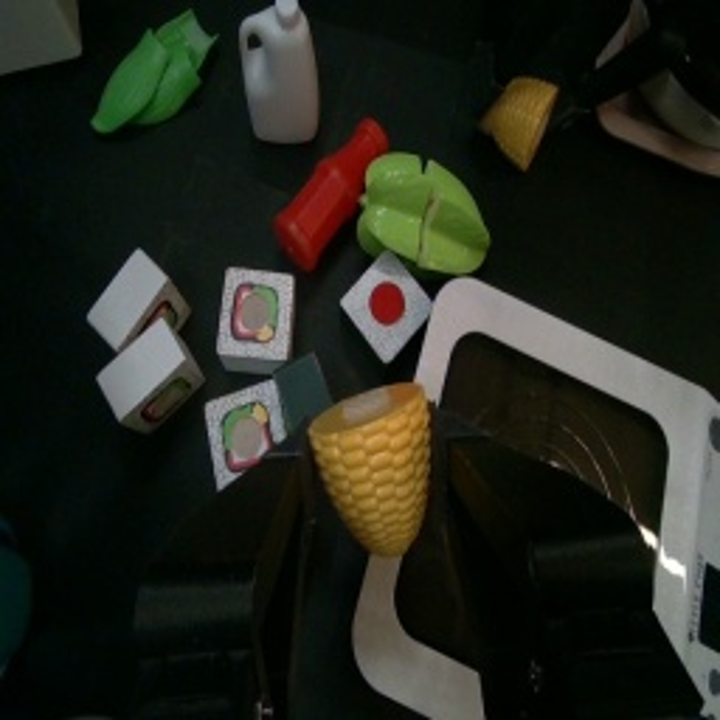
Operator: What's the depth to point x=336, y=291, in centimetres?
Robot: Point x=336, y=291 sits about 25.4 cm away.
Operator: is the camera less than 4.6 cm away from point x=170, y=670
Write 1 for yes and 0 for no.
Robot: 0
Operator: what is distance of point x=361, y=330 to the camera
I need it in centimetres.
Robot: About 23.0 cm from the camera.
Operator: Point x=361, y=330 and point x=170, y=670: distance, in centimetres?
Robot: Around 17.1 cm.
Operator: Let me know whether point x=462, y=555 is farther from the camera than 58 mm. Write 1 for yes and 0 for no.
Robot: 1
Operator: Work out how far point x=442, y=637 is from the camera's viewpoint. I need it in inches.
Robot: Close to 7.6 in.
